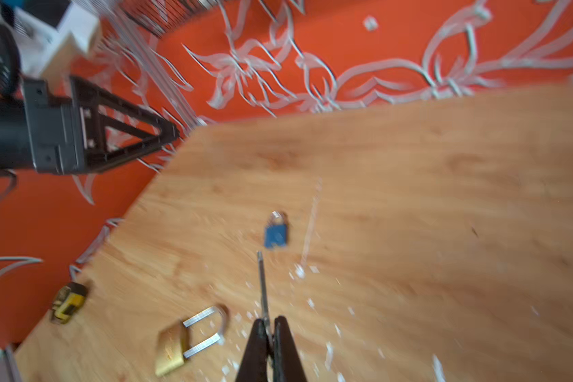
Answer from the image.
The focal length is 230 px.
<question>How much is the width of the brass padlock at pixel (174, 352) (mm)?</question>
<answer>My estimate is 51 millimetres.</answer>
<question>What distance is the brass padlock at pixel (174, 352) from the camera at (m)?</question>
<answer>I'd estimate 0.323 metres.</answer>
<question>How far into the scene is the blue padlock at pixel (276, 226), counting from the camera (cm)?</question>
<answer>About 38.0 centimetres.</answer>
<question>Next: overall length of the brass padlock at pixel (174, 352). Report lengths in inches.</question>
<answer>Maybe 4.5 inches.</answer>
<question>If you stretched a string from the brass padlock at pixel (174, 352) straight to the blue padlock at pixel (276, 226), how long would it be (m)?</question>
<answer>About 0.223 metres apart.</answer>
